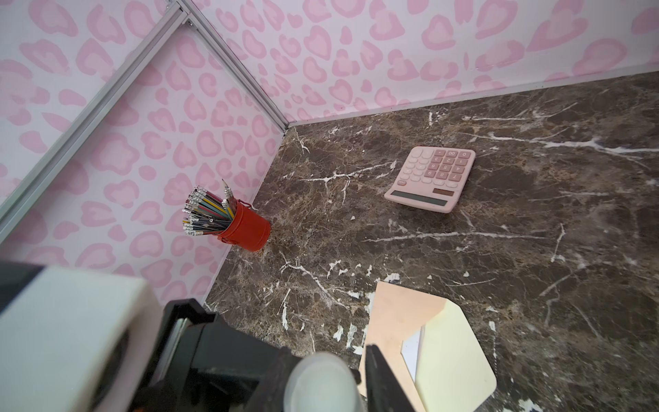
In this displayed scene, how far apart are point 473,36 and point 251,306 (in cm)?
68.9

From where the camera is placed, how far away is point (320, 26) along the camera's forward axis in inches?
20.48

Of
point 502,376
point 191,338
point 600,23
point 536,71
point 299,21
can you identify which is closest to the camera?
point 191,338

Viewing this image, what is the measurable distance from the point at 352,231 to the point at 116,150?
56.3 centimetres

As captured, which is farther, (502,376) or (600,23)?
(600,23)

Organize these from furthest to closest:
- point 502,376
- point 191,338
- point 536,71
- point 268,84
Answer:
point 268,84 → point 536,71 → point 502,376 → point 191,338

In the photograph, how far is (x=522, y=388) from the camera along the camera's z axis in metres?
0.273

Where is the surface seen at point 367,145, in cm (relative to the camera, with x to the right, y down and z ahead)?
(9.9, -14.3, 58.1)

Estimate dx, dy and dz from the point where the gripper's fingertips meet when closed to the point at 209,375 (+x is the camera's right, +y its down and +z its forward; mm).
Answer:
(-52, 20, 9)

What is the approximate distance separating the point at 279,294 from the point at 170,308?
1.355ft

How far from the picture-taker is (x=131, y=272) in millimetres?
574

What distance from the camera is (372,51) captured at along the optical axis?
0.522 meters

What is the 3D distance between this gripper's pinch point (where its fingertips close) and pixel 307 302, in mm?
399

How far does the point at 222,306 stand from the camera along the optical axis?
0.588m

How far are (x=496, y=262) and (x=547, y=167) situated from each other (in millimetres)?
165

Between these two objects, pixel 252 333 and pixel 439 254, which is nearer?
pixel 439 254

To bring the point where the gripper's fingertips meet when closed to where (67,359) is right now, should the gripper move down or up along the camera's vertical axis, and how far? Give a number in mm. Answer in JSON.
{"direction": "up", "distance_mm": 18}

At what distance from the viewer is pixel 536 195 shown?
351 millimetres

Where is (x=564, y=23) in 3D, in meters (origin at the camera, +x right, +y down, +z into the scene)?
(0.375, -0.271, 0.365)

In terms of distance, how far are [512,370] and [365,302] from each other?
0.679 feet

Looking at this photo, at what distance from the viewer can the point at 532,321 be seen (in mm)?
293

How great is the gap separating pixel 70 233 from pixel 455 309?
2.458 feet

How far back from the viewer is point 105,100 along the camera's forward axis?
0.487m

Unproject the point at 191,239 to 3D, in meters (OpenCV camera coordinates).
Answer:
(-0.396, 0.089, 0.674)

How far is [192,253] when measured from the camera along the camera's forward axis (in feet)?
2.231

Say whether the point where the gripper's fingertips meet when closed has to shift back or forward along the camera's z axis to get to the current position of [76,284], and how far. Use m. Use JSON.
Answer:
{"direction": "back", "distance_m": 0.038}

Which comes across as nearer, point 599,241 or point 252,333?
point 599,241
